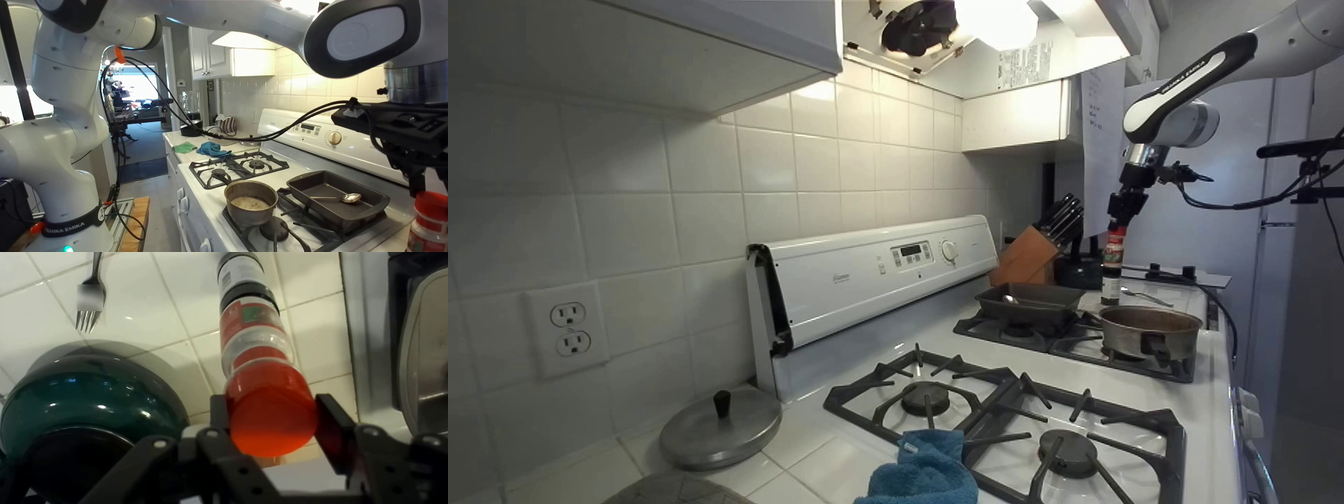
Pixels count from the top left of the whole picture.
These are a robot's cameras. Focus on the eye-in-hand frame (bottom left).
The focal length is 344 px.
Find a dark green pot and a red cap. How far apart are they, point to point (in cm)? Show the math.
Dark green pot: pixel (91, 390), depth ≈ 34.1 cm
Red cap: pixel (272, 409), depth ≈ 15.3 cm
Difference across the image ≈ 14.5 cm
Depth difference = 34.1 - 15.3 = 18.8 cm
Straight-line distance = √(difference across the image² + depth difference²) = √(14.5² + 18.8²) = 23.7 cm
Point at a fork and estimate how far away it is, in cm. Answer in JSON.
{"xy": [98, 254], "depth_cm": 31.6}
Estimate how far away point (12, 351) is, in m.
0.39
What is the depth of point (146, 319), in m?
0.37
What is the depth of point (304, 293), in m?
0.35
